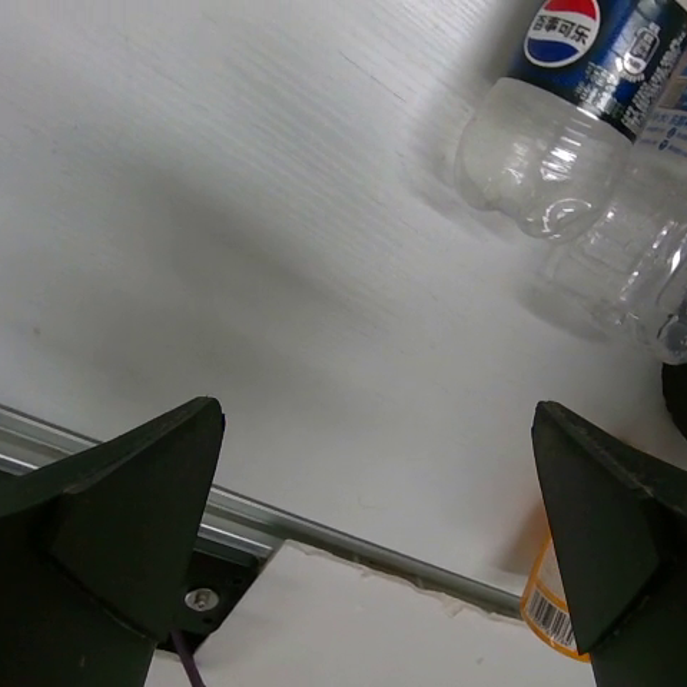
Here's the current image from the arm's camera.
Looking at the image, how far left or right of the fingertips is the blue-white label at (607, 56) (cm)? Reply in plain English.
7.4 centimeters right.
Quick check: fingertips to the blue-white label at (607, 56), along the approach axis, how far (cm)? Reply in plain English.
Something like 10.9 centimeters.
